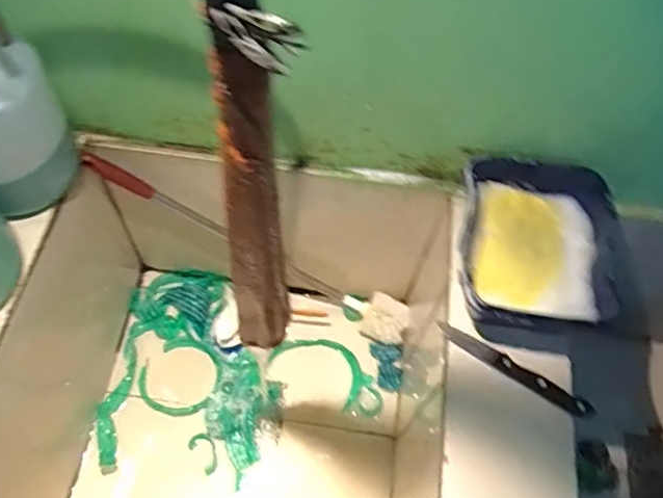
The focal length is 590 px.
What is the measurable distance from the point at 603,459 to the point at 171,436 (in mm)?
697

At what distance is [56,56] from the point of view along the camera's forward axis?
0.69 metres

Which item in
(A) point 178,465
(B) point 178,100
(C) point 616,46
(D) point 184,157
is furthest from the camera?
(A) point 178,465

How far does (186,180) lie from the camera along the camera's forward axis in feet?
2.82

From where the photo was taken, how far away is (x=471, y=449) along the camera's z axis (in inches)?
25.03

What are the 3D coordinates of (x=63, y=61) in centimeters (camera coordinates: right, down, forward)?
(-32.2, -22.5, 69.9)

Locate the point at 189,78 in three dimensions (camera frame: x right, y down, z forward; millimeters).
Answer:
(-170, -204, 701)

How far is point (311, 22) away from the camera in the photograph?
539mm

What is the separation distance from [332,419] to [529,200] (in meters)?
0.51

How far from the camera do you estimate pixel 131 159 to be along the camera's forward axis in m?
0.82

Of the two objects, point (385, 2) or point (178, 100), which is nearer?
point (385, 2)

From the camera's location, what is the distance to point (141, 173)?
846 mm

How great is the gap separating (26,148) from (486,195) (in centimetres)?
52.5

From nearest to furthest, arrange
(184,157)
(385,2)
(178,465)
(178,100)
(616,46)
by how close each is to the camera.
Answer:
(385,2) < (616,46) < (178,100) < (184,157) < (178,465)

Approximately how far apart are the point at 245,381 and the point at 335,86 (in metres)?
0.56

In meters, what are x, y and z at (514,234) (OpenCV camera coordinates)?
(0.210, -0.017, 0.689)

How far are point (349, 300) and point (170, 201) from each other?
14.64 inches

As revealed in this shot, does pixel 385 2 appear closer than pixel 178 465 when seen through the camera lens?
Yes

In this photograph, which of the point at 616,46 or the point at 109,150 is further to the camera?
the point at 109,150

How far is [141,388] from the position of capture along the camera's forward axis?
996 millimetres

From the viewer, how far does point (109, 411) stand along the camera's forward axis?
99.1cm

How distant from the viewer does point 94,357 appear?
1019 millimetres

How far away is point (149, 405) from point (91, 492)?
0.15m
